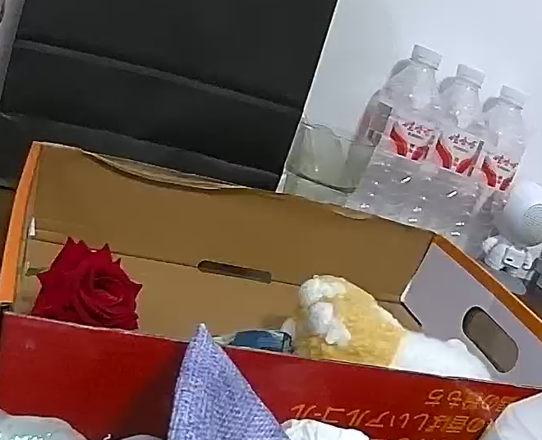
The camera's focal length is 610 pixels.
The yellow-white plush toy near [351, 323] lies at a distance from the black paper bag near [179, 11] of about 31.9 cm.
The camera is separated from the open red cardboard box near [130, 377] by 21.3 cm.
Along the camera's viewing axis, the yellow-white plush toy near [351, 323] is 31.3 cm out.
